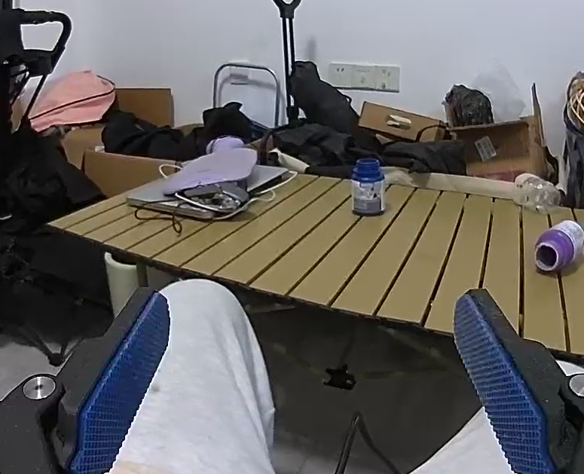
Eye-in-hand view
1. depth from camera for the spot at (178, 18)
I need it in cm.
172.0
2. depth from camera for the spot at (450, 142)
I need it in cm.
99.7
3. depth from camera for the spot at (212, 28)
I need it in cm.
167.1
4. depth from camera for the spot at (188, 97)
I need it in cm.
182.5
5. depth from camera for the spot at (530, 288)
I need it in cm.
57.3
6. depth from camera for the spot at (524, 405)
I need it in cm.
7.8
